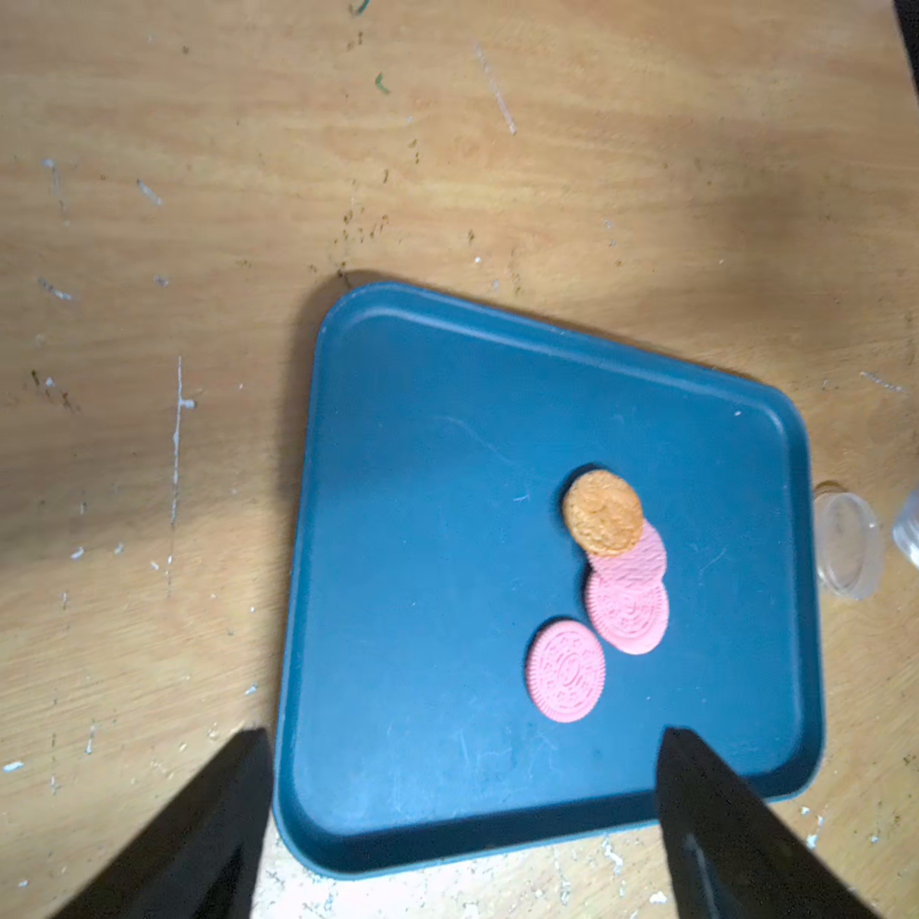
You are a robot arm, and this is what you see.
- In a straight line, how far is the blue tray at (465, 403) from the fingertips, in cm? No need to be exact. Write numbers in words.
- Seventeen centimetres
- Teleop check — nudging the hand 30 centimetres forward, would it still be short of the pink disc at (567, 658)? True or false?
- False
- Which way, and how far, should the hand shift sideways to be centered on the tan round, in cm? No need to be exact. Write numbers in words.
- Seven centimetres to the right
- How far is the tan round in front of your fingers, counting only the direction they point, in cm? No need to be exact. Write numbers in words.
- Sixteen centimetres
